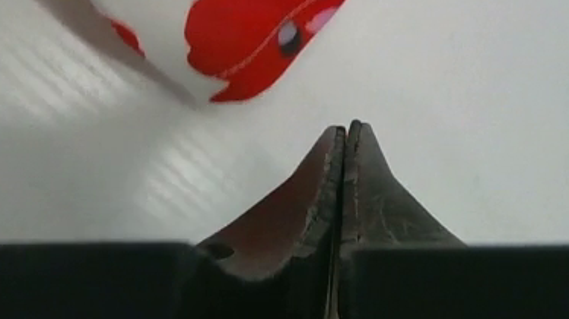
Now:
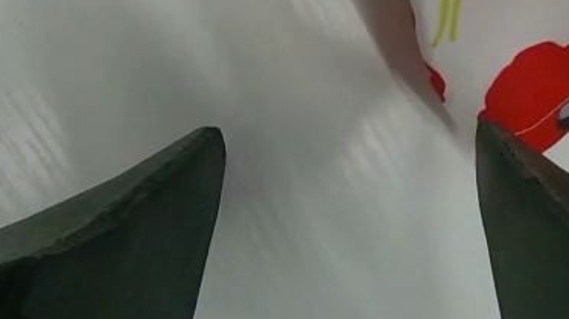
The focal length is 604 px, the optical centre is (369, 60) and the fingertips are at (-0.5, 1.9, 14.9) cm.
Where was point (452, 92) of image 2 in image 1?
[147, 42]
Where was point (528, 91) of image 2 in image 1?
[232, 23]
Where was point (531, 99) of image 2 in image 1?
[239, 30]
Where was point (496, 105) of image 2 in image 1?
[203, 44]
